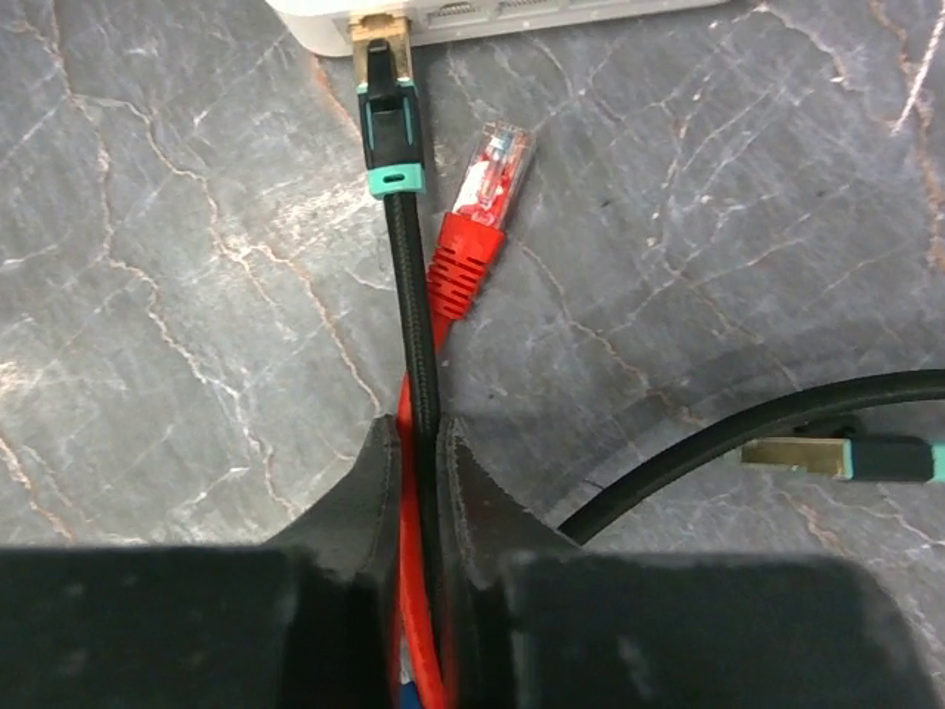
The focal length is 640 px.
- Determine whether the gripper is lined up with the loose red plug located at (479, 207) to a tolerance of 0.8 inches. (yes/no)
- no
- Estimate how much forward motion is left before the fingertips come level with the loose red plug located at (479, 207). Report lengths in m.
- 0.031 metres
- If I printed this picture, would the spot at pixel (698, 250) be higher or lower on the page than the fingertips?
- higher
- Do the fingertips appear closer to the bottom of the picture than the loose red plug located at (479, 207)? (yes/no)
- yes
